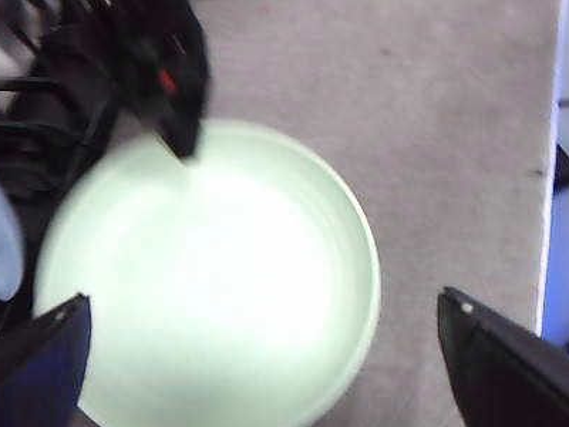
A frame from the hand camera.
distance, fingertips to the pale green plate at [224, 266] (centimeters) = 25
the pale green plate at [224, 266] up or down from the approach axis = down
